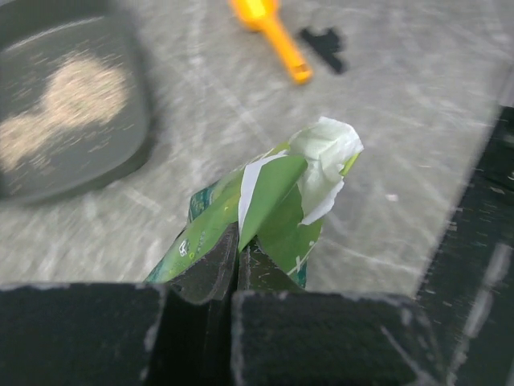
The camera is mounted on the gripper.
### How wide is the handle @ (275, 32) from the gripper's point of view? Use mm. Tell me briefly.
Measured across, the handle @ (275, 32) comes to 27 mm.

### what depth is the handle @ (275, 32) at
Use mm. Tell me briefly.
Relative to the camera, the handle @ (275, 32) sits at a depth of 462 mm.

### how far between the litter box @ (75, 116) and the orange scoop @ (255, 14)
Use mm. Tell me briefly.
The litter box @ (75, 116) and the orange scoop @ (255, 14) sit about 317 mm from each other.

